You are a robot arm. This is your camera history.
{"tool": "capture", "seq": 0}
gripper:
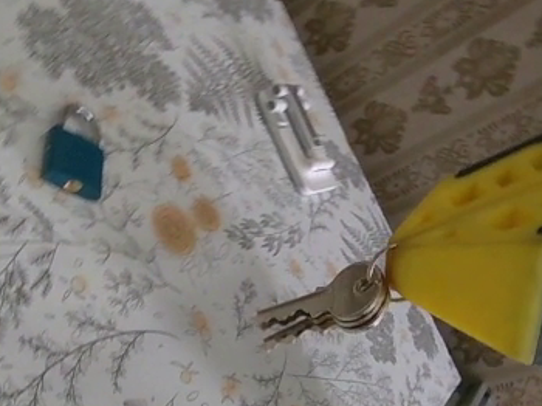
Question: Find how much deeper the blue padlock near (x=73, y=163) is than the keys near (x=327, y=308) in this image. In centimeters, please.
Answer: 18.2 cm

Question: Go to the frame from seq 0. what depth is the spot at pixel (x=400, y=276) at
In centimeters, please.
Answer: 16.2 cm

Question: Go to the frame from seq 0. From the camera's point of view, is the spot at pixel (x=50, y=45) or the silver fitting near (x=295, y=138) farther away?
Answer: the silver fitting near (x=295, y=138)

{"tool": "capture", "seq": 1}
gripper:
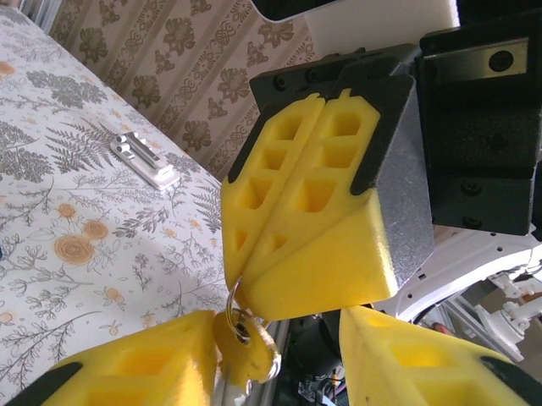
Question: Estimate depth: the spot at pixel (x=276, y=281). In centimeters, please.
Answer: 7.8 cm

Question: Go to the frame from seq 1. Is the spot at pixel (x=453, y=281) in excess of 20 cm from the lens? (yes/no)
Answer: yes

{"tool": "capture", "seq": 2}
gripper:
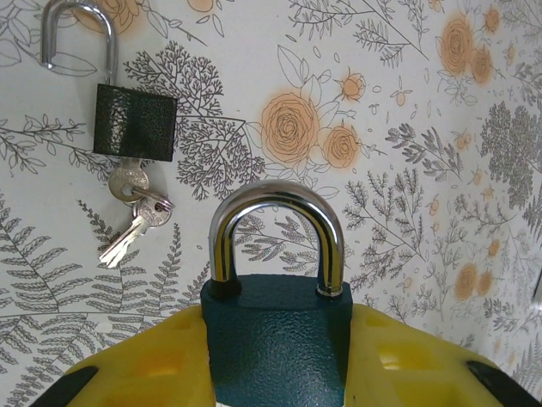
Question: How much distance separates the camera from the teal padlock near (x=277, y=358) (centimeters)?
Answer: 7.8 cm

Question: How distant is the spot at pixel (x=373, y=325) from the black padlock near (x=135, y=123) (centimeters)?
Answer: 11.9 cm

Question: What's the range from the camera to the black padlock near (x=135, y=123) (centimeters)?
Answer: 13.9 cm

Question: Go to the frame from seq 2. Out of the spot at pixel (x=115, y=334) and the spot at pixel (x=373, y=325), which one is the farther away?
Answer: the spot at pixel (x=115, y=334)

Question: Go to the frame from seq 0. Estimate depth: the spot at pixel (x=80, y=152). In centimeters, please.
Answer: 35.8 cm

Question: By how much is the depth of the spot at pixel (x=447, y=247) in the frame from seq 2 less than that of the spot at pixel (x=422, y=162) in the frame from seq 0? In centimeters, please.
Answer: 43.2 cm

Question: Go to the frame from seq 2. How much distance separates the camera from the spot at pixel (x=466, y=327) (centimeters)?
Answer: 34.8 cm

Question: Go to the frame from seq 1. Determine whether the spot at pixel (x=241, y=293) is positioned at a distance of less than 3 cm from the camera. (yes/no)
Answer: no

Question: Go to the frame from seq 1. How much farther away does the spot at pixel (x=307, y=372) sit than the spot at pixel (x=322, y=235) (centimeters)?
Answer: 36.4 cm

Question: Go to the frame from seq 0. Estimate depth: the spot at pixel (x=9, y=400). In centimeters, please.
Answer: 27.2 cm

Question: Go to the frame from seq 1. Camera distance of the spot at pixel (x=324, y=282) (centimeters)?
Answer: 8.1 cm

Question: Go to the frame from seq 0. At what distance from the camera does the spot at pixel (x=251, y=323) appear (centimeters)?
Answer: 43.7 cm

